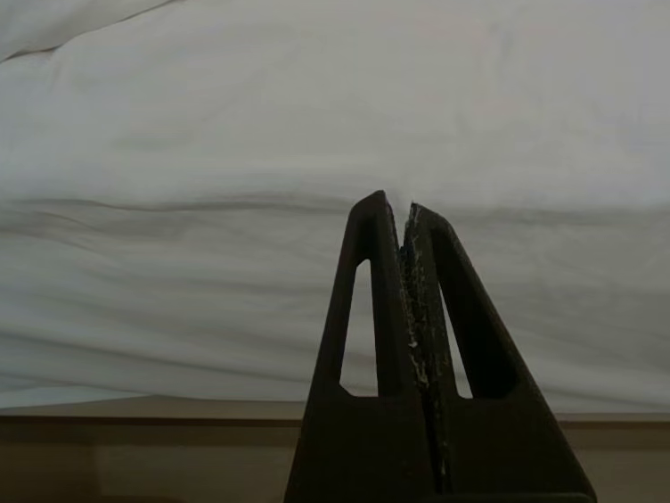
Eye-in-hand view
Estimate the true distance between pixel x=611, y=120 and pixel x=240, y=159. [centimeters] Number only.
21.5

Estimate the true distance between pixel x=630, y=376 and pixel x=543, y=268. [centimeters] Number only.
13.6

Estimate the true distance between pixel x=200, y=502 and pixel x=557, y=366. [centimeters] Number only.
51.6

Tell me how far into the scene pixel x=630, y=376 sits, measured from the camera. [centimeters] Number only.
41.1

